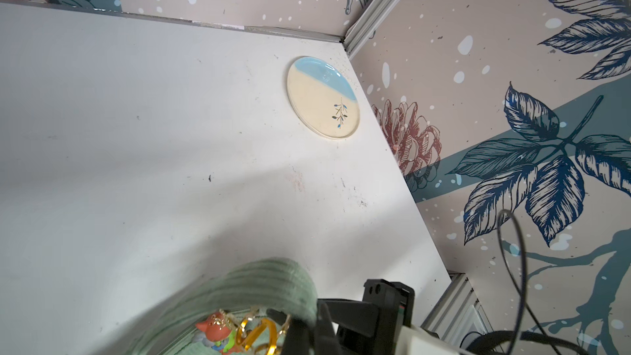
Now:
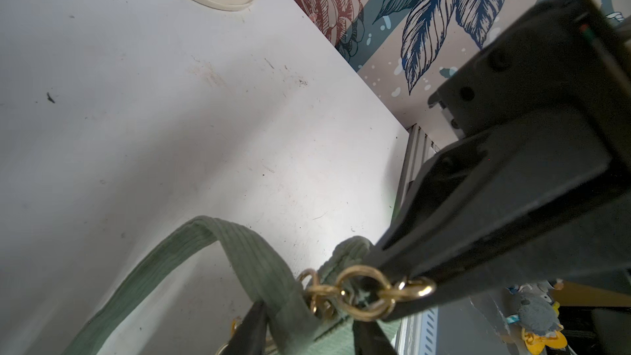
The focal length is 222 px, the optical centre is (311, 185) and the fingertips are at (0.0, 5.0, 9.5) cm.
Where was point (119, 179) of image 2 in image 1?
[217, 238]
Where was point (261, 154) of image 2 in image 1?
[308, 253]
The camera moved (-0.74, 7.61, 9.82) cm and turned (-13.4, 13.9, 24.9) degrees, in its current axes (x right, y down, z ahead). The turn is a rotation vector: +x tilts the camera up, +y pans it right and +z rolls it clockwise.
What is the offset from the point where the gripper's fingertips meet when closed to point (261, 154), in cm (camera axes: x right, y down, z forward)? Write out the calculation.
Match in image 1: (308, 253)
Lens distortion: small, but non-square pixels can throw off triangulation
Depth by eye ≈ 30.8 cm
Right of the camera ≈ -7.0 cm
Down from the camera ≈ -4.0 cm
From the fingertips = (right, down, depth) − fingertips = (-7.0, -4.0, 30.8) − (0.0, 5.0, 9.5) = (-7.0, -9.0, 21.3) cm
Is that point where the fingertips would close? no
